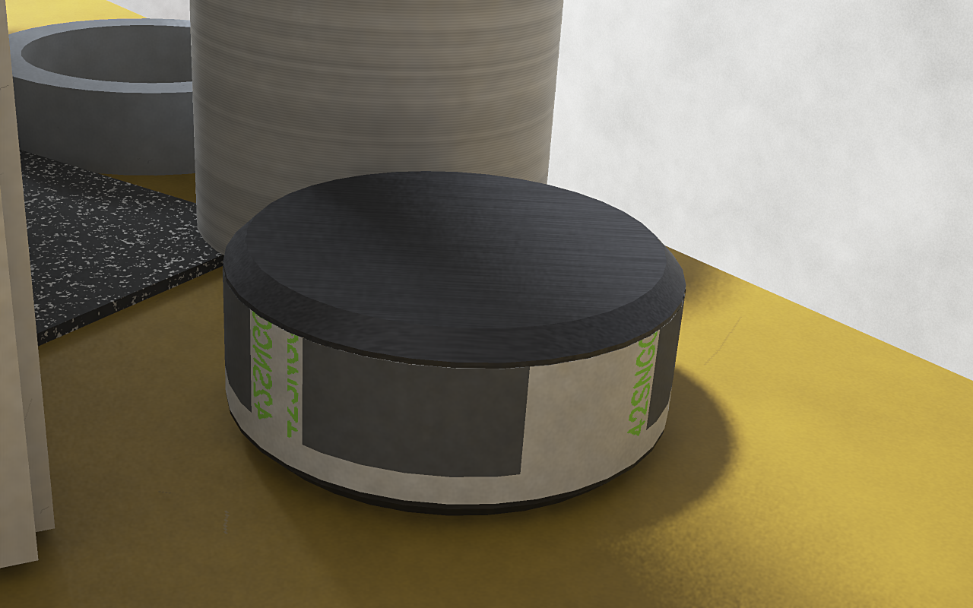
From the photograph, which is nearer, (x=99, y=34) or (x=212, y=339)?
(x=212, y=339)

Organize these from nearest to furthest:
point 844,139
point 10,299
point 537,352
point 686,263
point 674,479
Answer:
point 10,299 → point 537,352 → point 674,479 → point 686,263 → point 844,139

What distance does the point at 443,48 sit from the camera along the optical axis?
0.869ft

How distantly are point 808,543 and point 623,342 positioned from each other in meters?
0.047

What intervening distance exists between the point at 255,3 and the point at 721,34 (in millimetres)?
438

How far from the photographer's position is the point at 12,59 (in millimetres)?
367

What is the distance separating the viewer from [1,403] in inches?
6.81

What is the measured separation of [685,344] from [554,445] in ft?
0.265

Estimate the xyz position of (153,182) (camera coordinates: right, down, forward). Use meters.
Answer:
(-0.093, -0.034, 0.348)

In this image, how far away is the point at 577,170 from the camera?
76.7 cm

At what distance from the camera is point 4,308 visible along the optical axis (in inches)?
6.61

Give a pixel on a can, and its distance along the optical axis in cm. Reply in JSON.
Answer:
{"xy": [450, 340], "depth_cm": 19.3}

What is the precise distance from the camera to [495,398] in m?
0.195

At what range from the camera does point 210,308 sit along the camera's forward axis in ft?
0.904

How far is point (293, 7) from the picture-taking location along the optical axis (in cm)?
26.0

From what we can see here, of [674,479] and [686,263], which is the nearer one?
[674,479]

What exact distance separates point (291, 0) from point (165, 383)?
8.4 centimetres

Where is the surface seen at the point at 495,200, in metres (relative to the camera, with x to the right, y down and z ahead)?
(0.002, -0.021, 0.249)
